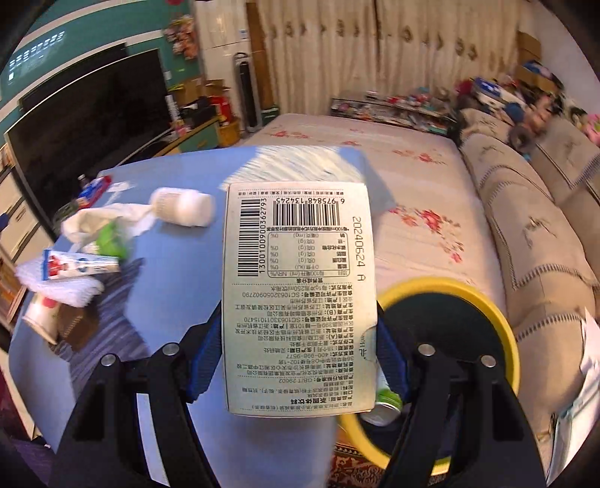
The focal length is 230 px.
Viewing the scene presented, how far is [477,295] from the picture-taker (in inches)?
8.70

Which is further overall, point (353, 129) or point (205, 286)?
point (353, 129)

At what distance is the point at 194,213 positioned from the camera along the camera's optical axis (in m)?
0.246

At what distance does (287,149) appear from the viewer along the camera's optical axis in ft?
1.118

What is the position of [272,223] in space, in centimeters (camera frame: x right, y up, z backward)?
(-1.2, 1.0, -10.6)

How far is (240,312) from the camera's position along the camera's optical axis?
9.4 centimetres

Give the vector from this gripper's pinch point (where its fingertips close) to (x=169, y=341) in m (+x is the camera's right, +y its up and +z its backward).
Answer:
(-0.119, -0.051, -0.047)

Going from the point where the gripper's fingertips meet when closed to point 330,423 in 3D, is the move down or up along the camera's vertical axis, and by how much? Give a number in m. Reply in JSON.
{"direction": "down", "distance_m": 0.095}

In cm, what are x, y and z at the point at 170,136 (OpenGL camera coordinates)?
(-110.3, 94.8, -161.0)

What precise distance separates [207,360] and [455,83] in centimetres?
278.6

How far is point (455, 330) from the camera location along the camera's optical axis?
0.254 meters

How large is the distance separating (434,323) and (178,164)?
0.499m

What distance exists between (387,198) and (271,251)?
359 millimetres

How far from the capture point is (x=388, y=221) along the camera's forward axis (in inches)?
39.24

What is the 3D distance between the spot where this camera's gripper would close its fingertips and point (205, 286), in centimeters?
12.6

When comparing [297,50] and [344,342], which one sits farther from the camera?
[297,50]

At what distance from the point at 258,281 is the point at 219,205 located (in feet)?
0.753

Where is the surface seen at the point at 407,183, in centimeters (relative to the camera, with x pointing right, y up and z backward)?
(63.9, 36.4, -119.7)

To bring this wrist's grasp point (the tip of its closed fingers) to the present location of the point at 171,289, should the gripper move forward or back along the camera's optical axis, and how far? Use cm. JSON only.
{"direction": "forward", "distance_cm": 8.5}

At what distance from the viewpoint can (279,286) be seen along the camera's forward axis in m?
0.098

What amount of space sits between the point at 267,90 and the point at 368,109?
117.3cm

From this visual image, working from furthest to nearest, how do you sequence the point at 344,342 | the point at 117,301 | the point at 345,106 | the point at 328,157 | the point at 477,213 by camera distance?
the point at 345,106, the point at 477,213, the point at 328,157, the point at 117,301, the point at 344,342

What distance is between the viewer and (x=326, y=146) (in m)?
0.336

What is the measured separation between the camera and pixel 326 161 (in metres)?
0.319

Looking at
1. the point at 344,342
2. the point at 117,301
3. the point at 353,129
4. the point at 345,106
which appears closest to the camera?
the point at 344,342

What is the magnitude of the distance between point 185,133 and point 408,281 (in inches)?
78.87
